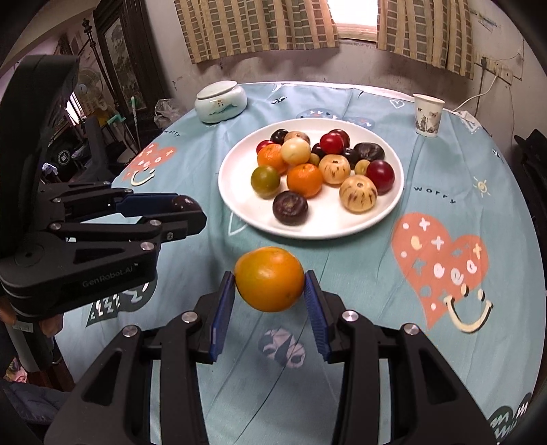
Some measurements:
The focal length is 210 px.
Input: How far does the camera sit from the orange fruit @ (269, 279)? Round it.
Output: It's roughly 4 inches from the lens.
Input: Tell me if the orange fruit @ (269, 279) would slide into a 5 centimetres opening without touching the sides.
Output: yes
